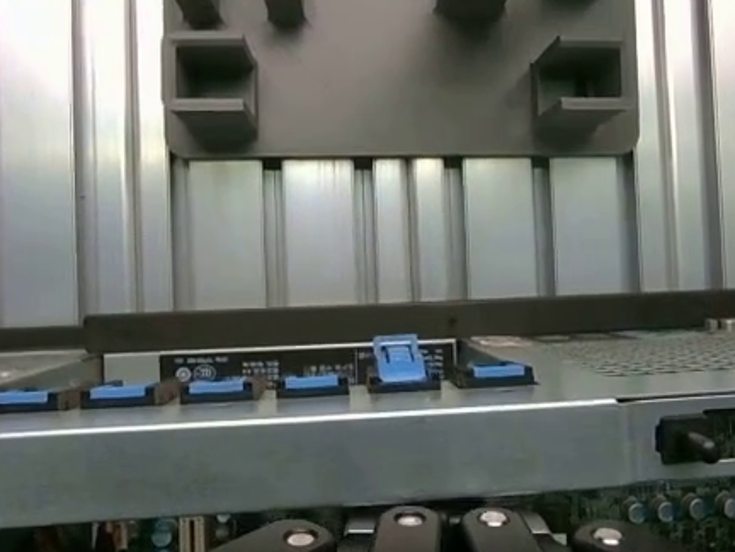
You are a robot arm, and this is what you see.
Query: Relative to the camera, is the surface at <14, 189> nearer than the surface at <295, 384>?
Result: No.
Query: Relative to the camera, is the surface at <155, 431> nearer than the surface at <29, 249>?
Result: Yes.
Query: The surface at <133, 333> is how far from the camera (cm)?
Result: 27.5 centimeters.
Query: please estimate depth for the surface at <29, 46>
[cm]
Result: 29.4 centimeters.
Query: Say how far the surface at <657, 319> is from the surface at <155, 431>. [cm]
Result: 22.6 centimeters.
Query: What distance is the surface at <657, 319> from the camera at (cm)?
Result: 28.0 centimeters.
